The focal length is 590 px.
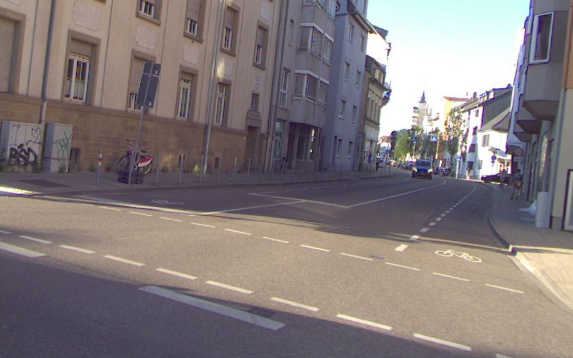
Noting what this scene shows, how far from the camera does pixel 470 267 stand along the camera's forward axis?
1079cm

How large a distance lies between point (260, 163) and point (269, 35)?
21.4 ft

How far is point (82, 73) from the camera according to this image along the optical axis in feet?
59.2

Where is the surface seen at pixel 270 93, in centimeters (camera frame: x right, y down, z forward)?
(-96, -448, 3178)

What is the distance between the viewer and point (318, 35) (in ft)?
118

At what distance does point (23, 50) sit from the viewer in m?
15.0

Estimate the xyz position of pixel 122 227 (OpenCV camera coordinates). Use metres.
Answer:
(-2.67, 0.77, 9.32)

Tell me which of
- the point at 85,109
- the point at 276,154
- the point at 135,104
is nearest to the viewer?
the point at 85,109

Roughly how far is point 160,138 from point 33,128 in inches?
280

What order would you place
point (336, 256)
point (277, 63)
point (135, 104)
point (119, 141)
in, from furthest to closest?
point (277, 63)
point (135, 104)
point (119, 141)
point (336, 256)

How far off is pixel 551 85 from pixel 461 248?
35.0 ft

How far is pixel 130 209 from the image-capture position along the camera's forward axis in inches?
474

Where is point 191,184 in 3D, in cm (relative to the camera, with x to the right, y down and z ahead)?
(-332, 17, 2016)

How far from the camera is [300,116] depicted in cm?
3485

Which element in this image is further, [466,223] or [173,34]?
[173,34]

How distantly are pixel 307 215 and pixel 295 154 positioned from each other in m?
22.6

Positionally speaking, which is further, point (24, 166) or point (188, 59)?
point (188, 59)

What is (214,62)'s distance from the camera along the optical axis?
25.3m

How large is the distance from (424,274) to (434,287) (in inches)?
36.2

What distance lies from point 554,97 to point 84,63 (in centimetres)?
1560

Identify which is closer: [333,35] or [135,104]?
[135,104]

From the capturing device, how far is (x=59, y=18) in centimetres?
1602

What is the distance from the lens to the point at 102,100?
725 inches
